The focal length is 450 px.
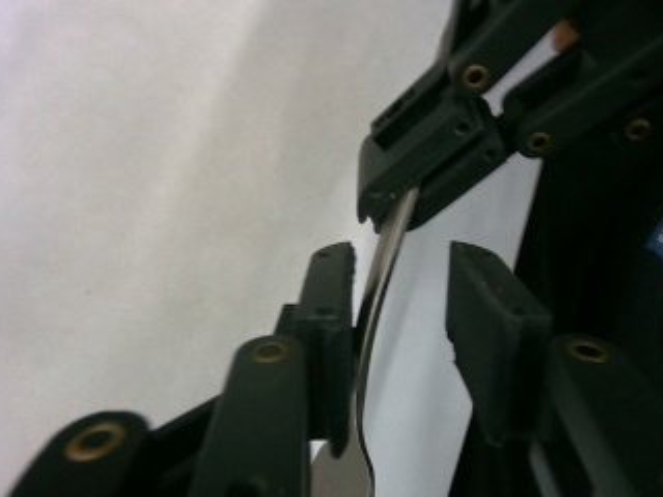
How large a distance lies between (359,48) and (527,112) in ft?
0.323

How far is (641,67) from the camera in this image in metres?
0.088

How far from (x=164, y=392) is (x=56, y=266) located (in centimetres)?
5.7

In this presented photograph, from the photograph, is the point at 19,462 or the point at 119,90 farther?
the point at 119,90

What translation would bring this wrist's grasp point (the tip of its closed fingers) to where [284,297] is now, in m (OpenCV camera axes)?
(-0.035, 0.010, 0.053)

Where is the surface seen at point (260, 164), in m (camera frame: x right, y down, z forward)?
(-0.027, -0.032, 0.172)

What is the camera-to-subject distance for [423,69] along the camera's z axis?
0.185 metres

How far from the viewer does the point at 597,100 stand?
95mm

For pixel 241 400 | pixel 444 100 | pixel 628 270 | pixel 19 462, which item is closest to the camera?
pixel 241 400

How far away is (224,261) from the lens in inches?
6.53

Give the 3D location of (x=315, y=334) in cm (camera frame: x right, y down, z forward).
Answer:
(-0.3, 1.5, 7.8)

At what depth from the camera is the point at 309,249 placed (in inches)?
6.66

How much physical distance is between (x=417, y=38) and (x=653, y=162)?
5.90 inches

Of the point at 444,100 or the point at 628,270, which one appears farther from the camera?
the point at 628,270

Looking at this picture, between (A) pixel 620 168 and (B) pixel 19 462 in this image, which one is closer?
(B) pixel 19 462

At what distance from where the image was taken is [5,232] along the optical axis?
161 millimetres

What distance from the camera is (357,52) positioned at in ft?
0.600

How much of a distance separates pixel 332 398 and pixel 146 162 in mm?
126

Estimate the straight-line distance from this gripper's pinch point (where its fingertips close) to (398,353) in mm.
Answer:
63

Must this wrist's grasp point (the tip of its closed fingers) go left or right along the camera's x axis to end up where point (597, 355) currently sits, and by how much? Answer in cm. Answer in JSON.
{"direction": "right", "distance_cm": 2.4}

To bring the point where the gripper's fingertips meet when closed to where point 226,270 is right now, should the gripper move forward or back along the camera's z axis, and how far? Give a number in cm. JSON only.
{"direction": "forward", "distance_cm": 5.3}

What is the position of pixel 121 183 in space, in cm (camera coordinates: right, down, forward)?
(-7.5, -2.3, 16.7)

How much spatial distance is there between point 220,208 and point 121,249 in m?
0.037

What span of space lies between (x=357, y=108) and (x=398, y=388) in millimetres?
109

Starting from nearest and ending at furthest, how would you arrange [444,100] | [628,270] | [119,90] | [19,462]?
1. [444,100]
2. [19,462]
3. [119,90]
4. [628,270]

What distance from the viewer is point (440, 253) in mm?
173

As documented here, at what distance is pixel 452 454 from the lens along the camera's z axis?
16.3 cm
